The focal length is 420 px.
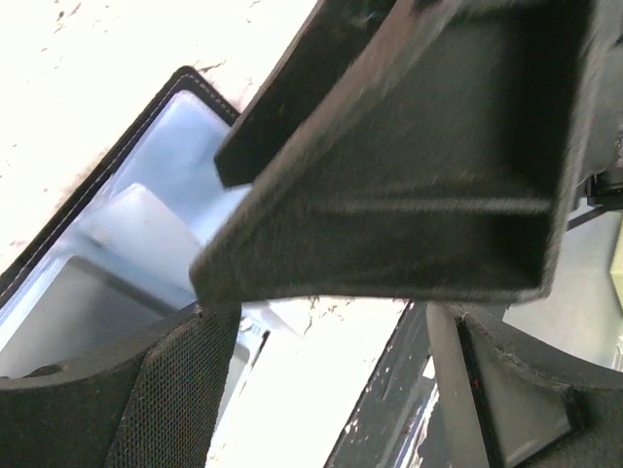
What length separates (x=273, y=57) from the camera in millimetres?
217

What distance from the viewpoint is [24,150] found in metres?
0.15

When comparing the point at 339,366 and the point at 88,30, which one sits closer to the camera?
the point at 88,30

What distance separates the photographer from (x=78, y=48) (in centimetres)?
16.2

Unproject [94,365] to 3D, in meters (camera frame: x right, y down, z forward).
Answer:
(-0.039, 0.024, 0.080)

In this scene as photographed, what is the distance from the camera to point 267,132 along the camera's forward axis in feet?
0.49

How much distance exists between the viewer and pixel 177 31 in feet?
0.61

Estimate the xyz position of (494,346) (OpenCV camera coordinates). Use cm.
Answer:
(3.8, 2.3, 8.4)

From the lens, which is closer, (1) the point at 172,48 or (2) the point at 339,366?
(1) the point at 172,48

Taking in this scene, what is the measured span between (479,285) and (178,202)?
12.8 centimetres

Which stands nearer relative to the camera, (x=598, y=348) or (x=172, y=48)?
(x=172, y=48)

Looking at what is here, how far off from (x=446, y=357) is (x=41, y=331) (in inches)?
5.19

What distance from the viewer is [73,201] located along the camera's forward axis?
0.16 m

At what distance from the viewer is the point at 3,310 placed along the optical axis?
0.15 meters

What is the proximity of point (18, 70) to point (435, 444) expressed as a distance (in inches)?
12.49

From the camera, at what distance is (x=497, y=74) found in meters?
0.07

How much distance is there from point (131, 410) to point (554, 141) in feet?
0.29

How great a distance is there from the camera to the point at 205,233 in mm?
183

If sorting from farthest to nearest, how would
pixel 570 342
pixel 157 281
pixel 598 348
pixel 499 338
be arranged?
pixel 598 348, pixel 570 342, pixel 157 281, pixel 499 338

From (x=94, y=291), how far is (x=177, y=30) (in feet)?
0.37

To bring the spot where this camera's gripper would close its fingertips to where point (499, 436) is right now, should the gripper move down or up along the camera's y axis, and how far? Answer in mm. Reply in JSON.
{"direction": "down", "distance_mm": 18}

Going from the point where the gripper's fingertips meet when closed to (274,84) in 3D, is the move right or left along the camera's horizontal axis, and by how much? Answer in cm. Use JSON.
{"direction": "left", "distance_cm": 1.9}

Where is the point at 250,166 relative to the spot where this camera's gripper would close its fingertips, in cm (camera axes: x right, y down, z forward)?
(-2.9, -4.5, 0.5)

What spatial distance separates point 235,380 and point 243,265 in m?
0.12

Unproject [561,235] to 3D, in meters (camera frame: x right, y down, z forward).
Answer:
(0.050, 0.000, 0.080)

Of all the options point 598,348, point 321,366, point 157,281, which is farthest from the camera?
point 598,348

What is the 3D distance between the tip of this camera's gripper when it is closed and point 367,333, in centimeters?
12.2
